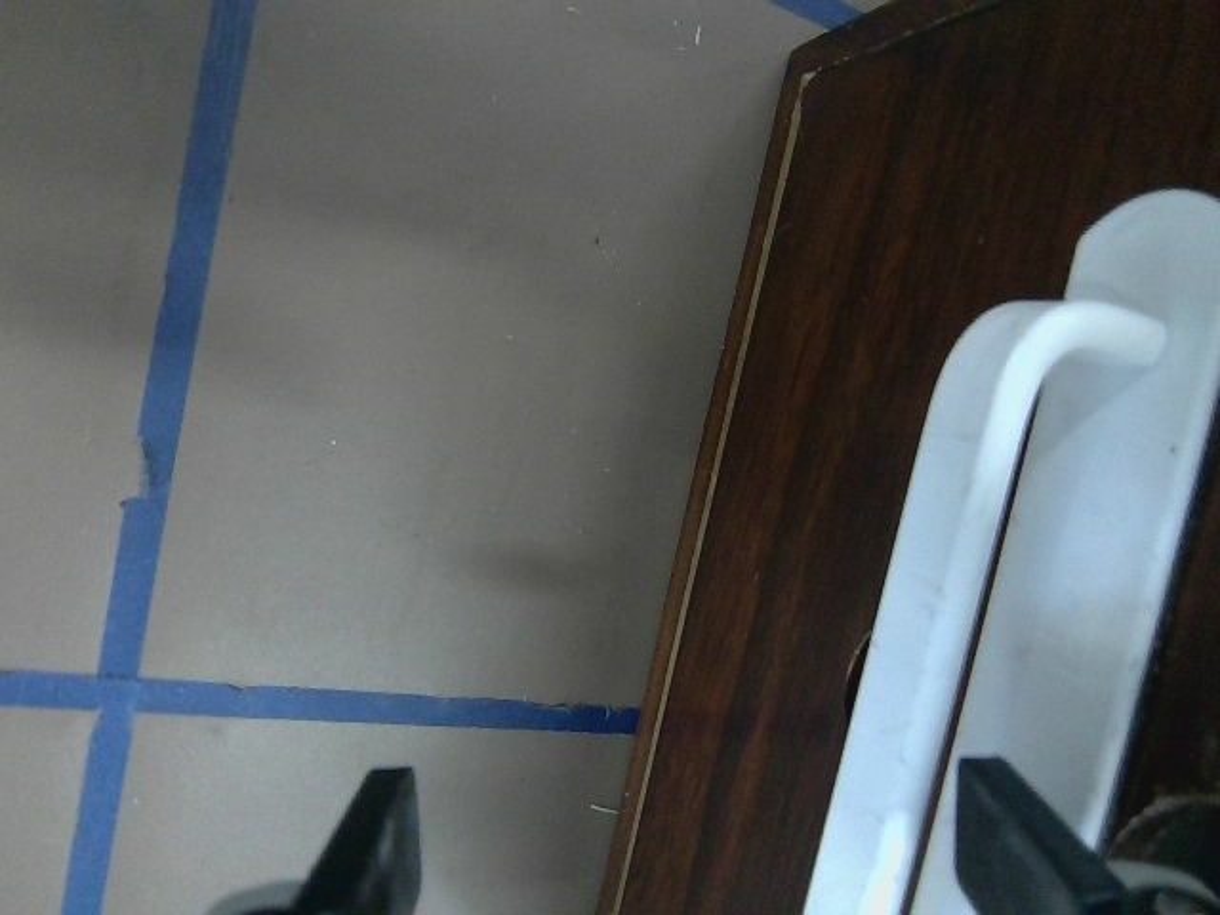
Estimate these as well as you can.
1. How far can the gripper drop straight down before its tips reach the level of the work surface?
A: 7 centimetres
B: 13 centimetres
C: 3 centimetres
B
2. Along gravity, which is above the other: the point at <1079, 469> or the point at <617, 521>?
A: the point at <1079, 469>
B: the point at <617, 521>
A
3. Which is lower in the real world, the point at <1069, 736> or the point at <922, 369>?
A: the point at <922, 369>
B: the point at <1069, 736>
A
